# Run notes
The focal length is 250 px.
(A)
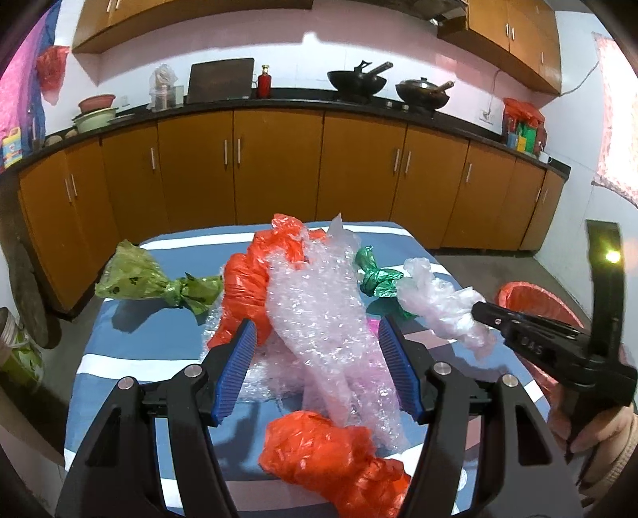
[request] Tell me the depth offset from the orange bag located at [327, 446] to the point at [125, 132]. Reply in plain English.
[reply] The gap is 668 mm.
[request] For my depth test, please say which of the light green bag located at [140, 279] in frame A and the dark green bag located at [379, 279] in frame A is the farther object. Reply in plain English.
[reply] The more distant is the dark green bag.
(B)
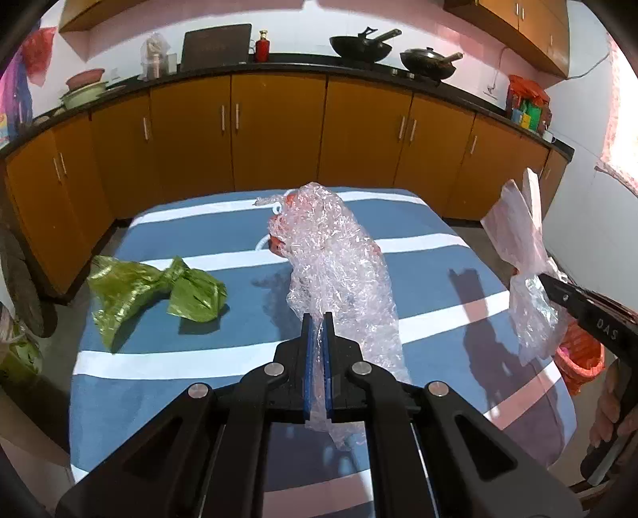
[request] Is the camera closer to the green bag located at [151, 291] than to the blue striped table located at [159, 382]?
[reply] nope
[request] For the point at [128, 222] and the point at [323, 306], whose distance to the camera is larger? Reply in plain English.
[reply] It's the point at [128, 222].
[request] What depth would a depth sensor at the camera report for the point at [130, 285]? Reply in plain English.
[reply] The point at [130, 285] sits about 192 mm away.
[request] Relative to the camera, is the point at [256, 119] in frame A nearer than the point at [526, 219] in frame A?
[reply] yep
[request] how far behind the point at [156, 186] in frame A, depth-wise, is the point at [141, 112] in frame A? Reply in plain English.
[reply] Depth difference is 151 mm.
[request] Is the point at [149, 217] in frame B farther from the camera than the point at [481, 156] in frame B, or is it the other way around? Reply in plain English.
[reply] The point at [481, 156] in frame B is further away.
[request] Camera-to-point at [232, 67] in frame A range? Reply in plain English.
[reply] That's 1091 mm.
